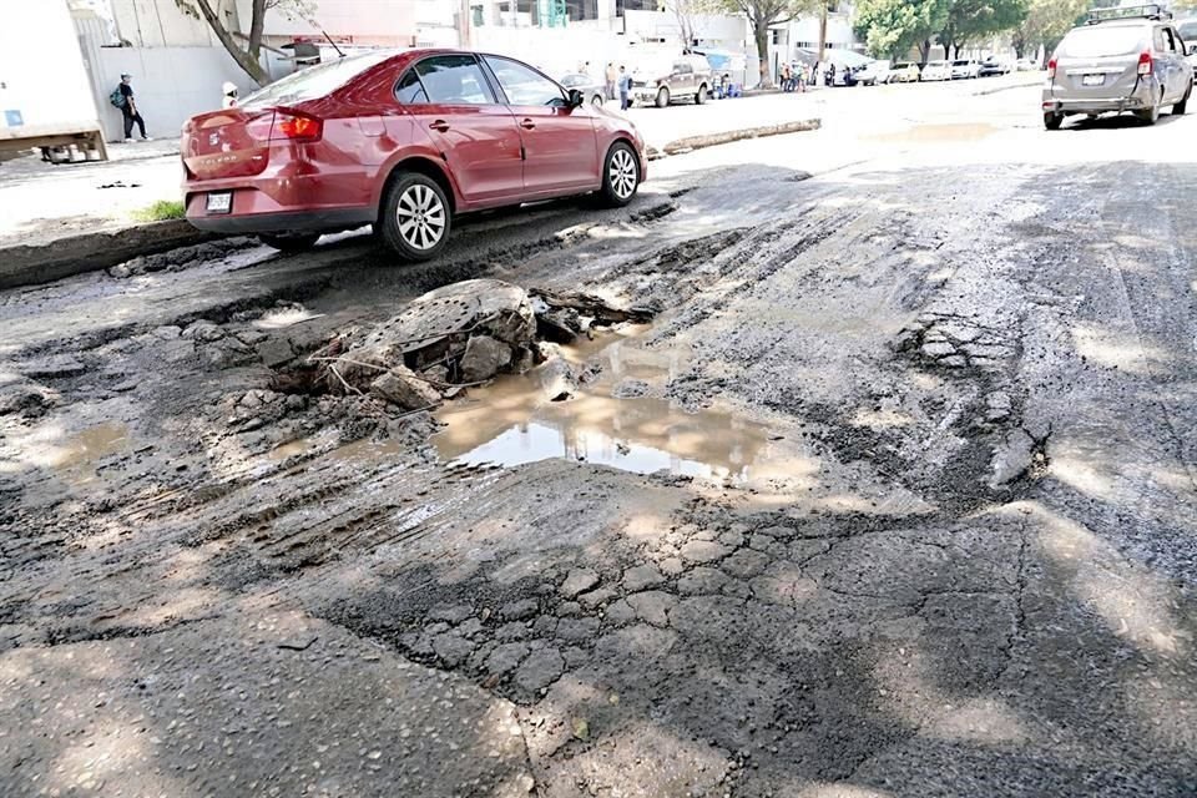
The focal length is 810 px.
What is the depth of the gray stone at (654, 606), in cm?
274.2
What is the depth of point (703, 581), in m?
2.855
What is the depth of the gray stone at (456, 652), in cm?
256.1
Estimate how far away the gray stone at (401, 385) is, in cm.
456.2
